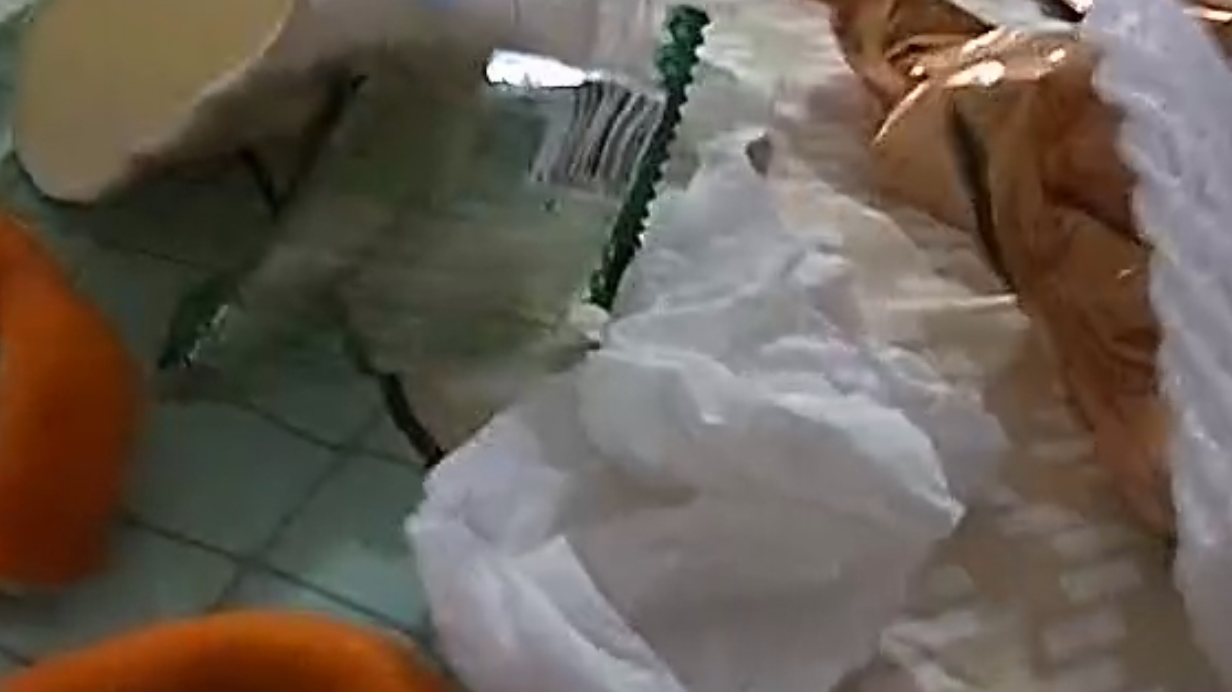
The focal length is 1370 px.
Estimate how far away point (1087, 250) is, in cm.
20.6
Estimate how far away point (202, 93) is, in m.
0.164
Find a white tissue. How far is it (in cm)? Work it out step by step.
Location: (660, 562)
Endpoints: (558, 378), (852, 671)
Apparent size = sqrt((852 - 558)^2 + (671 - 378)^2) = 415 px
Physical size: about 4.6 cm
Depth = focal length * physical size / apparent size = 1370 * 4.6 / 415 = 15.2 cm
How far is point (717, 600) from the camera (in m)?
0.144
